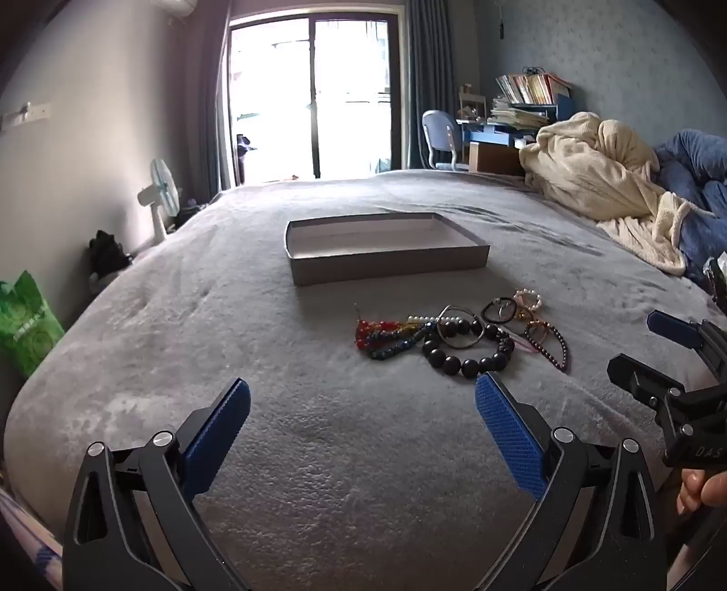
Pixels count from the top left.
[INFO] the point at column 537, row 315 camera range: 0.292 meters
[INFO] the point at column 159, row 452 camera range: 0.053 meters
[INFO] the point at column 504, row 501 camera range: 0.111 meters
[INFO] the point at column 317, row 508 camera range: 0.119 meters
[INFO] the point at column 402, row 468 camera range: 0.138 meters
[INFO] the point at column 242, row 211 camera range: 0.729 meters
